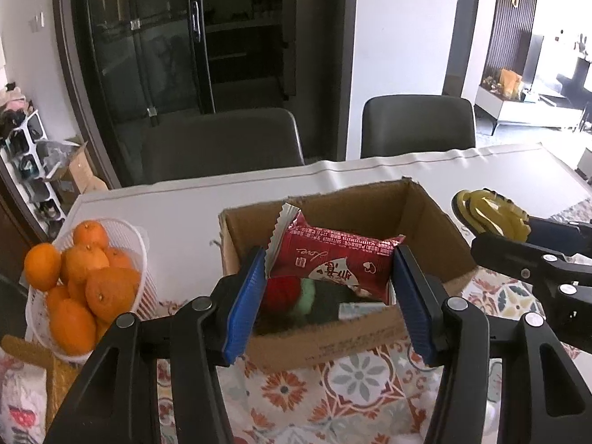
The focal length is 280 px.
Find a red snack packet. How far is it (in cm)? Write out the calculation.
Pixel: (300, 250)
Opposite edges: (271, 239), (391, 265)
Size in pixels = sqrt((391 - 271)^2 + (265 - 239)^2) = 123 px
Physical size ≈ 5.2 cm
Depth = focal length * physical size / size in pixels = 280 * 5.2 / 123 = 11.8 cm
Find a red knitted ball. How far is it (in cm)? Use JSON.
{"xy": [283, 292], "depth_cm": 28.3}
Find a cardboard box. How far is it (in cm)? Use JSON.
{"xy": [380, 209], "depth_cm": 35.3}
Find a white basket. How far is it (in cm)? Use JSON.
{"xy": [124, 236], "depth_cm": 35.8}
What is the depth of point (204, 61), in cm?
120.6
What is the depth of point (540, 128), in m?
2.56
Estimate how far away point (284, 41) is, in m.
1.40
